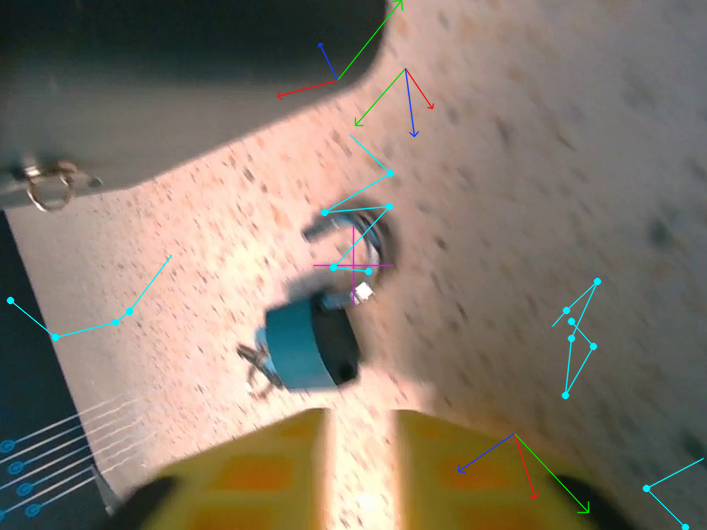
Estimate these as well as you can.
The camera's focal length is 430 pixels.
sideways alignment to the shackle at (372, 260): Right: 2 mm.
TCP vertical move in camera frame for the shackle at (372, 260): Up.
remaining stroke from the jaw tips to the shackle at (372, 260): 15 mm.
